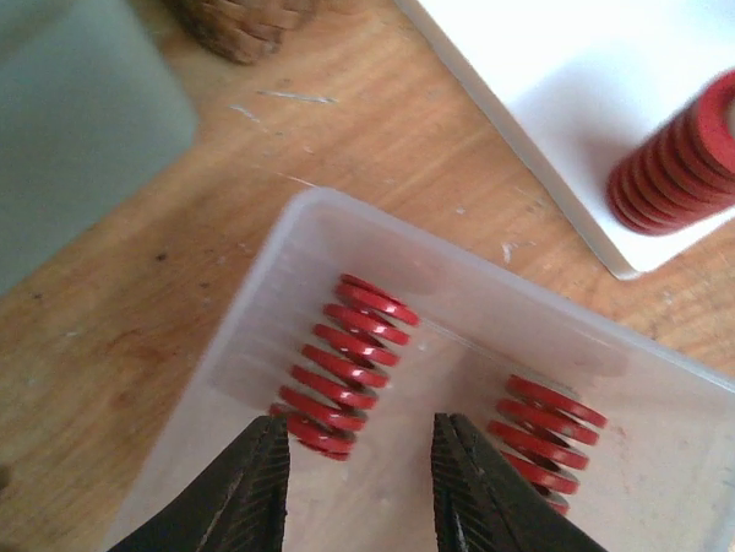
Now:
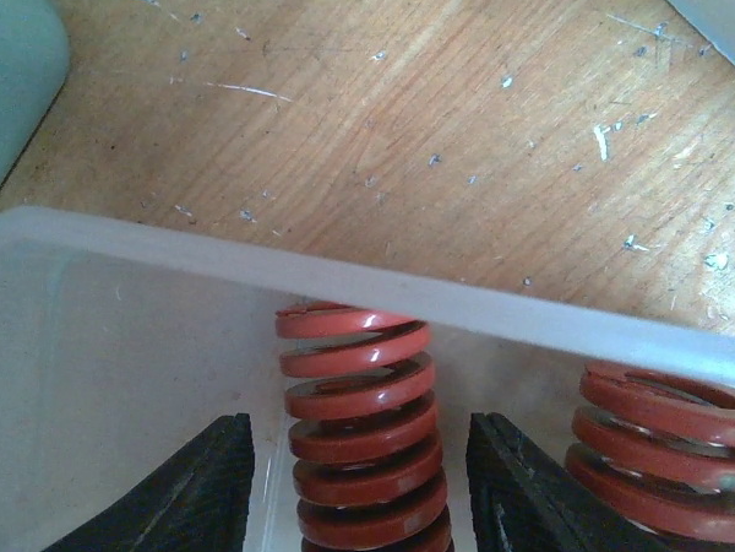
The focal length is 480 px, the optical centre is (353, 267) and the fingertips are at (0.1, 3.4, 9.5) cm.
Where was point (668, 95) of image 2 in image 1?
[541, 234]
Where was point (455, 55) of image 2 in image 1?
[434, 190]
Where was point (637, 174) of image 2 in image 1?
[523, 273]
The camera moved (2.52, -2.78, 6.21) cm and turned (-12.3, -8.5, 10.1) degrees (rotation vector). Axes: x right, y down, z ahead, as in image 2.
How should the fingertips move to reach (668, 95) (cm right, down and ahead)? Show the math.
Match in image 1: (541, 234)
Lens distortion: small
Corrected for the turn = (541, 234) rotated by (12.3, 8.5, -10.1) degrees = (621, 77)
Shift in x = 621 - 668 = -47 px
Pixels from centre = 621 - 353 = 268 px
Depth = (focal length × move right - pixels from centre × move ahead) / shift = (480 × 2.52 - 268 × 6.21) / (-47) = (1209.6 - 1664.28) / (-47) = -454.68 / (-47) = 9.7 cm
Right of the camera = (x - centre x) × depth / focal length = (668 - 353) × 9.7 / 480 = 6.4 cm
Down from the camera = (y - centre y) × depth / focal length = (95 - 267) × 9.7 / 480 = -3.5 cm
Offset = (right, down, depth) - fingertips = (6.4, -3.5, 9.7) - (0.1, 3.4, 9.5) = (6.3, -6.9, 0.2) cm
Is that point where the fingertips would close? no
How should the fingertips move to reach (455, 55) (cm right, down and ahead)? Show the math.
Match in image 1: (434, 190)
Lens distortion: small
Corrected for the turn = (434, 190) rotated by (12.3, 8.5, -10.1) degrees = (491, 53)
Shift in x = 491 - 455 = 36 px
Pixels from centre = 491 - 353 = 138 px
Depth = (focal length × move right - pixels from centre × move ahead) / shift = (480 × 2.52 - 138 × 6.21) / 36 = (1209.6 - 856.98) / 36 = 352.62 / 36 = 9.8 cm
Right of the camera = (x - centre x) × depth / focal length = (455 - 353) × 9.8 / 480 = 2.1 cm
Down from the camera = (y - centre y) × depth / focal length = (55 - 267) × 9.8 / 480 = -4.3 cm
Offset = (right, down, depth) - fingertips = (2.1, -4.3, 9.8) - (0.1, 3.4, 9.5) = (2.0, -7.7, 0.3) cm
Is that point where the fingertips would close? no
